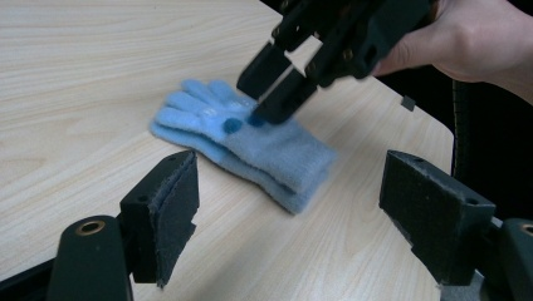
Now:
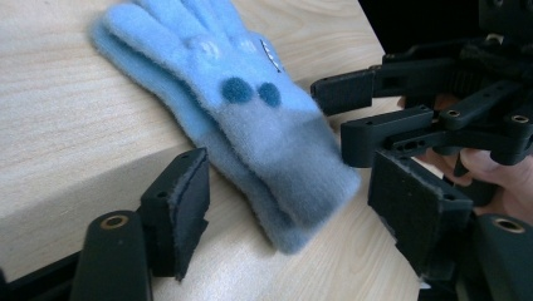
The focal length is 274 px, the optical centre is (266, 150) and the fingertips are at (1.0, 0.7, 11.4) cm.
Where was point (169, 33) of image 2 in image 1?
[187, 113]
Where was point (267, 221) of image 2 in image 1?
[277, 195]
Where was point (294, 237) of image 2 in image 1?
[297, 199]
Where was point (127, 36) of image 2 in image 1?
[168, 123]
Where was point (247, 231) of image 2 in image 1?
[269, 206]
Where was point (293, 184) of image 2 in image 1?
[280, 165]
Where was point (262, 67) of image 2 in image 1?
[243, 110]
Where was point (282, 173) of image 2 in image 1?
[271, 161]
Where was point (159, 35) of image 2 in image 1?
[182, 116]
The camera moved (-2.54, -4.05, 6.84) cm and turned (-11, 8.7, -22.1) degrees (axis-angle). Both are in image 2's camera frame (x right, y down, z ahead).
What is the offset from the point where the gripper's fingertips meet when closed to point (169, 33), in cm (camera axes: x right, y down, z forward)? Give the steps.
Same point in image 1: (187, 113)
Lens distortion: small
Corrected for the turn = (187, 113) rotated by (11, -8.7, 22.1) degrees = (168, 16)
Disparity in y = 16 - 33 = -17 px
Pixels from centre = 16 - 150 = -134 px
Depth = (focal length * move down - pixels from centre * move ahead) / disparity = (274 * (-4.05) - (-134) * 6.84) / (-17) = (-1109.7 - (-916.56)) / (-17) = -193.14 / (-17) = 11.4 cm
Right of the camera = (x - centre x) * depth / focal length = (169 - 266) * 11.4 / 274 = -4.0 cm
Down from the camera = (y - centre y) * depth / focal length = (33 - 150) * 11.4 / 274 = -4.9 cm
Offset = (right, down, depth) - fingertips = (-4.0, -4.9, 11.4) - (1.0, 0.7, 11.4) = (-5.0, -5.6, 0.0) cm
Between the fingers? no
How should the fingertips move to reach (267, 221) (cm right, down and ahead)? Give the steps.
Same point in image 1: (277, 195)
Lens distortion: small
Corrected for the turn = (277, 195) rotated by (11, -8.7, 22.1) degrees = (229, 136)
Disparity in y = 136 - 221 = -85 px
Pixels from centre = 136 - 150 = -14 px
Depth = (focal length * move down - pixels from centre * move ahead) / disparity = (274 * (-4.05) - (-14) * 6.84) / (-85) = (-1109.7 - (-95.76)) / (-85) = -1013.94 / (-85) = 11.9 cm
Right of the camera = (x - centre x) * depth / focal length = (267 - 266) * 11.9 / 274 = 0.0 cm
Down from the camera = (y - centre y) * depth / focal length = (221 - 150) * 11.9 / 274 = 3.1 cm
Offset = (right, down, depth) - fingertips = (0.0, 3.1, 11.9) - (1.0, 0.7, 11.4) = (-1.0, 2.4, 0.5) cm
Between the fingers? no
